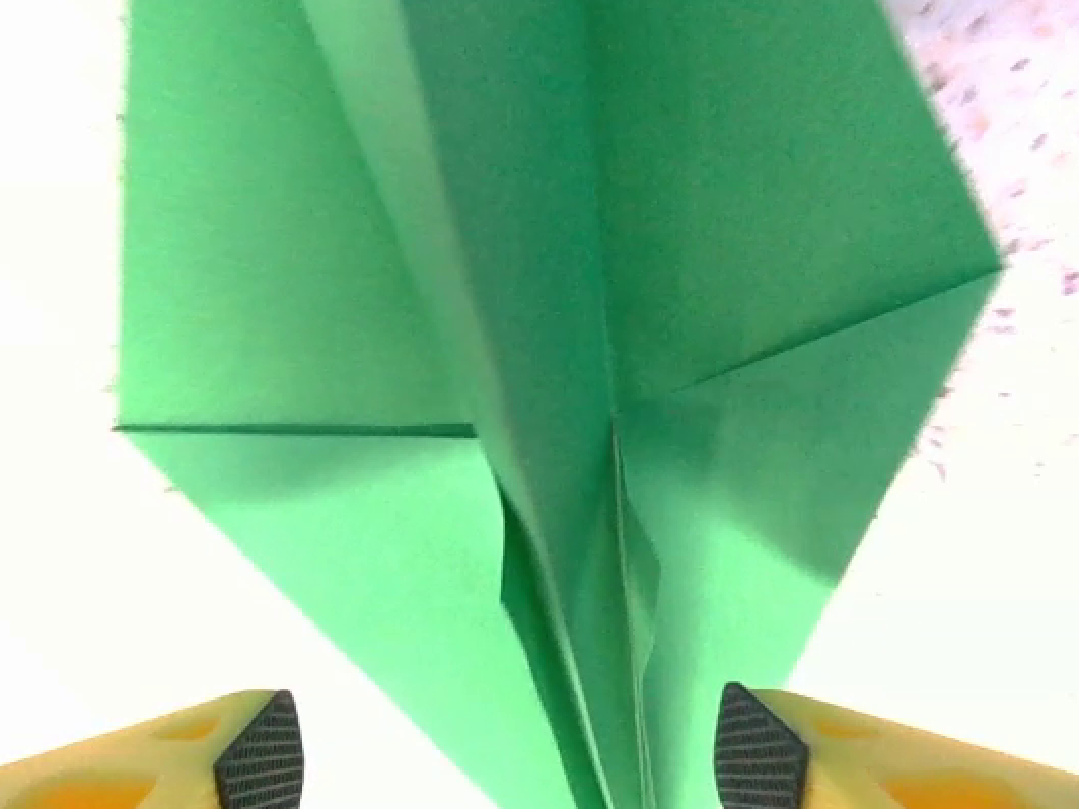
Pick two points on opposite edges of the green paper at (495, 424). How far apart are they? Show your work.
True span ≈ 12.3 cm
Endpoints: (122, 424), (917, 424)
Span in pixels = 917 − 122 = 795 px
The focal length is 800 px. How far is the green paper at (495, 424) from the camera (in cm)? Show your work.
Depth = focal length × true span ÷ span in pixels = 800 × 12.3 ÷ 795 = 12.4 cm
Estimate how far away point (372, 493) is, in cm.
13.0
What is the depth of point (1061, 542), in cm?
12.5
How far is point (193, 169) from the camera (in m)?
0.116
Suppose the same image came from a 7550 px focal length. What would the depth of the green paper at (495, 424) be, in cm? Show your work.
Depth = focal length × true span ÷ span in pixels = 7550 × 12.3 ÷ 795 = 116.8 cm
